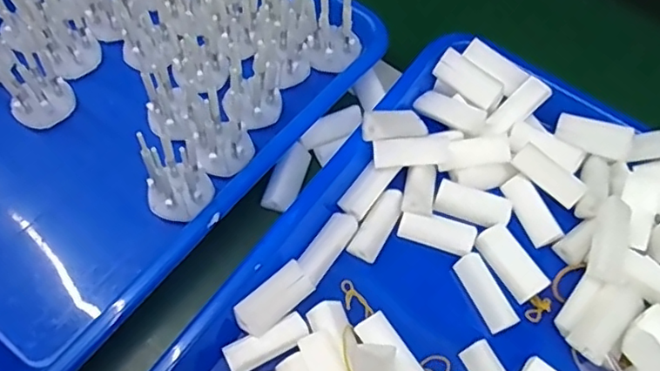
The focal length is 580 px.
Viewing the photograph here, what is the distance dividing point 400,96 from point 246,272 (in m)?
0.157

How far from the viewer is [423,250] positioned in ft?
1.178

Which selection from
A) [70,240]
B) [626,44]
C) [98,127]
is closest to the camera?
[70,240]

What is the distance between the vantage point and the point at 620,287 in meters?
0.329

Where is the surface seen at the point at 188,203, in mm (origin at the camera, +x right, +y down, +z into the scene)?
(-87, 11, 355)

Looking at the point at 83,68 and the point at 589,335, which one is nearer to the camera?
the point at 589,335

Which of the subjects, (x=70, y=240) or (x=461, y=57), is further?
(x=461, y=57)

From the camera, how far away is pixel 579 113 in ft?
1.252

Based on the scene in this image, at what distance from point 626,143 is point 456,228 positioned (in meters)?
0.122

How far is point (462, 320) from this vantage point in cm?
34.3

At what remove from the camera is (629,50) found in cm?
104.2

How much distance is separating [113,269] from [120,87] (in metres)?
0.133

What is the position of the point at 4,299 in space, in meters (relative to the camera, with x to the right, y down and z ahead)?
(-0.186, 0.065, 0.329)

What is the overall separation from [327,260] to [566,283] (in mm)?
141

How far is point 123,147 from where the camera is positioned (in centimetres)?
37.4

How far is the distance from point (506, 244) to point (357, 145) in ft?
0.353

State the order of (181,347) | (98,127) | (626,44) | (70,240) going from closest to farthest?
1. (181,347)
2. (70,240)
3. (98,127)
4. (626,44)

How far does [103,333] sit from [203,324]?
51 millimetres

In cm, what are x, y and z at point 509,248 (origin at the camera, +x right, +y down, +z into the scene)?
(10.8, 3.8, 35.1)

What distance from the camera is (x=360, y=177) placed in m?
0.366

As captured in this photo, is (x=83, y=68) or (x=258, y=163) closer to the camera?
(x=258, y=163)

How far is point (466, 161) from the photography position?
0.369 meters

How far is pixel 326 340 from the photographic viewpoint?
1.017 ft
